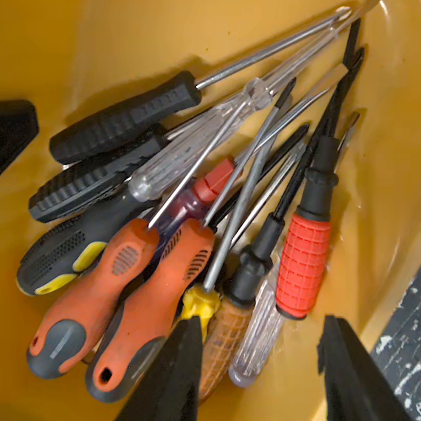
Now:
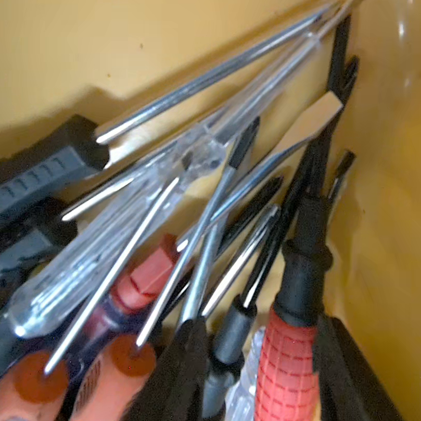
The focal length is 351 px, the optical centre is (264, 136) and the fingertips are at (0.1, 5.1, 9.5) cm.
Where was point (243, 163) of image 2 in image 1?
[283, 106]
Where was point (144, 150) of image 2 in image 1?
[219, 99]
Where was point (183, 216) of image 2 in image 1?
[240, 146]
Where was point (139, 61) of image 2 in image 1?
[225, 42]
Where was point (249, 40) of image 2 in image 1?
[293, 31]
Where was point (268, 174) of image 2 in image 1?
[299, 117]
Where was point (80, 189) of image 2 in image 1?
[176, 121]
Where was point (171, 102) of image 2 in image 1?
[241, 67]
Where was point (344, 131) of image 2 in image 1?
[351, 98]
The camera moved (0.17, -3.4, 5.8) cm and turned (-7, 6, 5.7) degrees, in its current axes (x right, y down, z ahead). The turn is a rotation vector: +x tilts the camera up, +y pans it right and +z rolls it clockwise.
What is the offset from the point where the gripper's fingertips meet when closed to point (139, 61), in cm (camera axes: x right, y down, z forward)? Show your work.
In image 1: (225, 42)
Lens distortion: small, but non-square pixels can throw off triangulation
Estimated depth ~ 9.4 cm
Right of the camera = (x - centre x) * depth / focal length = (139 - 264) * 9.4 / 351 = -3.3 cm
Down from the camera = (y - centre y) * depth / focal length = (61 - 136) * 9.4 / 351 = -2.0 cm
Offset = (right, down, depth) - fingertips = (-3.3, -2.0, 9.4) - (0.1, 5.1, 9.5) = (-3.4, -7.1, -0.1) cm
If I closed now, would that point be between the fingertips? no
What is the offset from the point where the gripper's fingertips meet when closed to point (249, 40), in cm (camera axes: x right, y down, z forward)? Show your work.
In image 1: (293, 31)
Lens distortion: small, but non-square pixels can throw off triangulation
Estimated depth ~ 9.5 cm
Right of the camera ~ -0.4 cm
Down from the camera ~ -2.4 cm
Offset = (right, down, depth) - fingertips = (-0.4, -2.4, 9.5) - (0.1, 5.1, 9.5) = (-0.5, -7.5, 0.0) cm
If I closed now, would that point be between the fingertips? no
